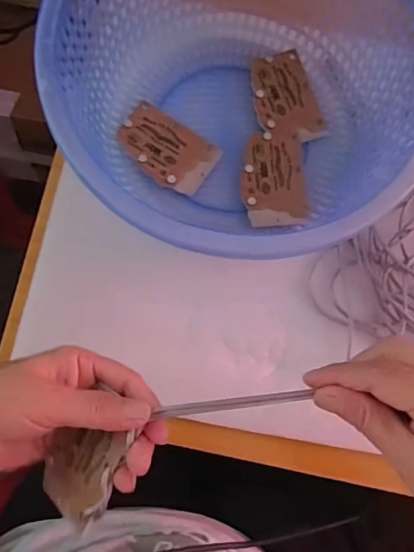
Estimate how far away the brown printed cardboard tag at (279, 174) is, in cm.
43.0
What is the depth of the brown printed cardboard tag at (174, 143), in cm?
43.3
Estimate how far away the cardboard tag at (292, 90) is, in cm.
44.2
